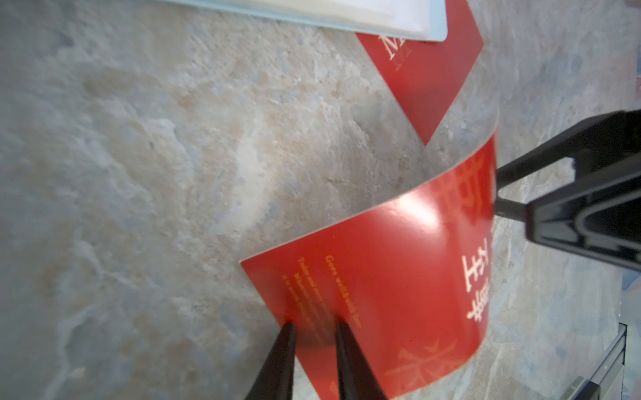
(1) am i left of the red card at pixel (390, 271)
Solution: yes
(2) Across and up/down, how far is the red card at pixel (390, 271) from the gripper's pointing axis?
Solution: right: 31 mm, up: 23 mm
